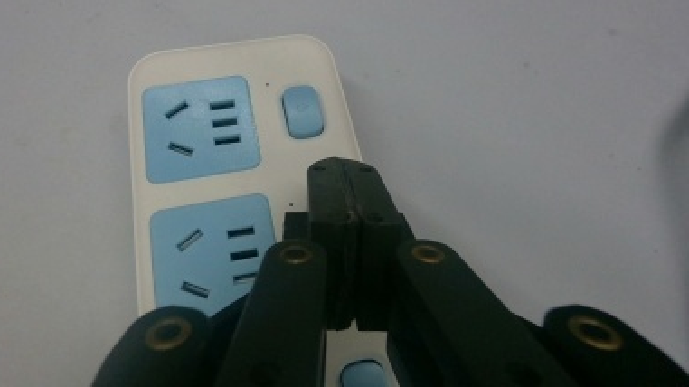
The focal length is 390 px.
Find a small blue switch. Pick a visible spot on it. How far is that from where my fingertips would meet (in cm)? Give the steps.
Where the fingertips would meet: pixel (336, 192), depth ≈ 11.2 cm
Small blue switch: pixel (304, 118), depth ≈ 12.7 cm
Ahead = object depth - fingertip depth = 12.7 - 11.2 = 1.5 cm
Right of the fingertips ≈ -0.9 cm
Down from the fingertips ≈ -2.3 cm
Total distance = √(ahead² + right² + down²) = √(1.5² + (-0.9)² + (-2.3)²) = 2.9 cm
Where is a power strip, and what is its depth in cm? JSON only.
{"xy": [239, 118], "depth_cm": 12.7}
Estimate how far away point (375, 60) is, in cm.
17.5
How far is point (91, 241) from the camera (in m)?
0.138
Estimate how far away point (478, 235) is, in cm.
14.8
